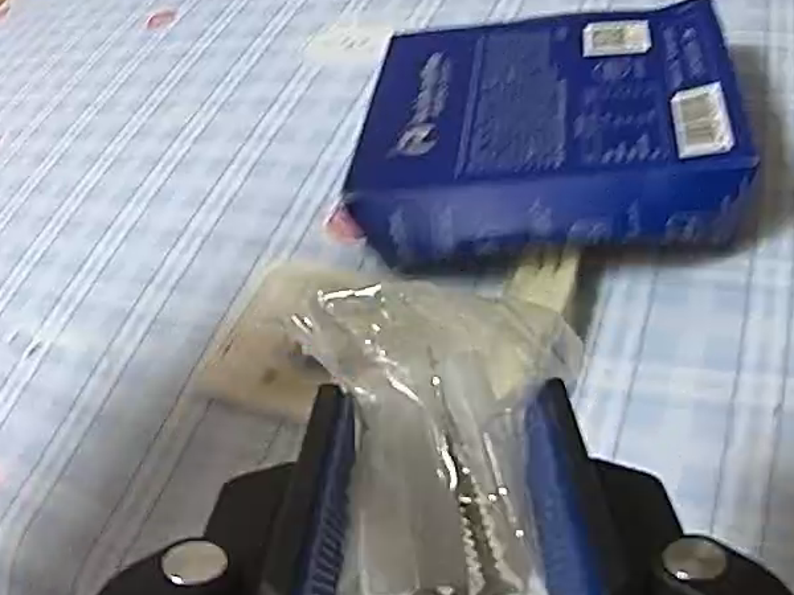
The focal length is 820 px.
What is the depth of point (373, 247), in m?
0.309
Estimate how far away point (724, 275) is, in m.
0.287
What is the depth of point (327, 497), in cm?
9.5
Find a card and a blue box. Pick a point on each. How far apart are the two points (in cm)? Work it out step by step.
Card: pixel (261, 355), depth ≈ 31.4 cm
Blue box: pixel (552, 136), depth ≈ 30.3 cm
Gap across the image ≈ 14.1 cm
Depth gap = 31.4 - 30.3 = 1.1 cm
Straight-line distance = √(gap across the image² + depth gap²) = √(14.1² + 1.1²) = 14.1 cm
